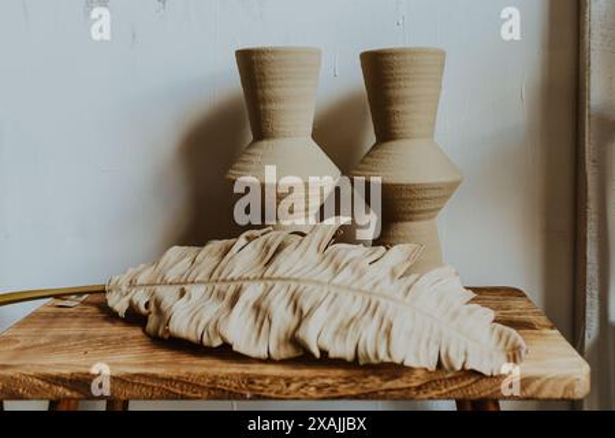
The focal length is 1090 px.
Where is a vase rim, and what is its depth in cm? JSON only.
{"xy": [279, 49], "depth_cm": 123.0}
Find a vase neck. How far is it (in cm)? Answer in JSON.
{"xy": [403, 92], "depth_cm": 124.4}
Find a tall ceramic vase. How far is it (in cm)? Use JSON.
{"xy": [407, 147], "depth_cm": 125.9}
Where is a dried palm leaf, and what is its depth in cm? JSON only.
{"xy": [316, 304], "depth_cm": 108.4}
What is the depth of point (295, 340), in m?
1.071
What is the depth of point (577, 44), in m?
1.387
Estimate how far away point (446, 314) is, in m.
1.068
